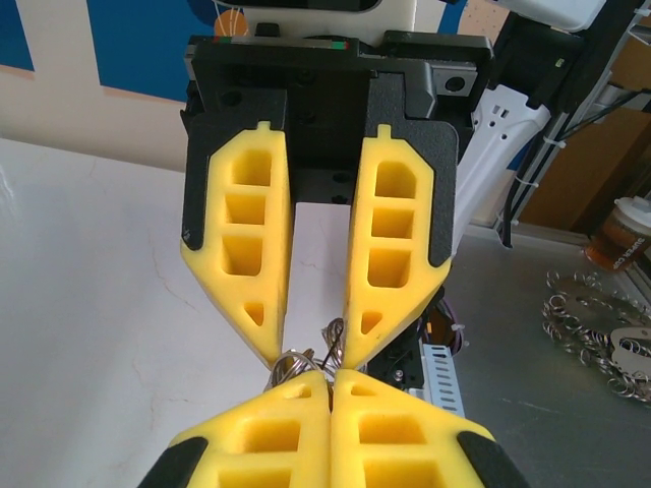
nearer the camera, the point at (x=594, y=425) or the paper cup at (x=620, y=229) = The point at (x=594, y=425)
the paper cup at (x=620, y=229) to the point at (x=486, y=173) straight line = 19.7 in
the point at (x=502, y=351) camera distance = 22.5 in
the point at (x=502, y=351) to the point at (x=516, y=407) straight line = 3.4 in
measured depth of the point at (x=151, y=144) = 29.8 in
